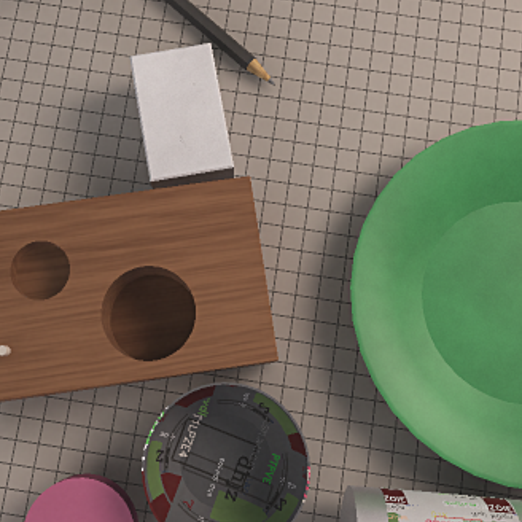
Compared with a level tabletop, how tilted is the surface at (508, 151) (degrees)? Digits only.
27
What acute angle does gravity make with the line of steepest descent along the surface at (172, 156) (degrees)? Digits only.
90
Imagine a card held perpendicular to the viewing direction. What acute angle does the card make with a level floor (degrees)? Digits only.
9
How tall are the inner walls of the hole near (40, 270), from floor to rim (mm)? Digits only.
13
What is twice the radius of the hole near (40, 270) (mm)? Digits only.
31
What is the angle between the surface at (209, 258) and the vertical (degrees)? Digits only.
90
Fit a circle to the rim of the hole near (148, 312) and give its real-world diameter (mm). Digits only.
49
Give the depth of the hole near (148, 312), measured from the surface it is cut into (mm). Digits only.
35
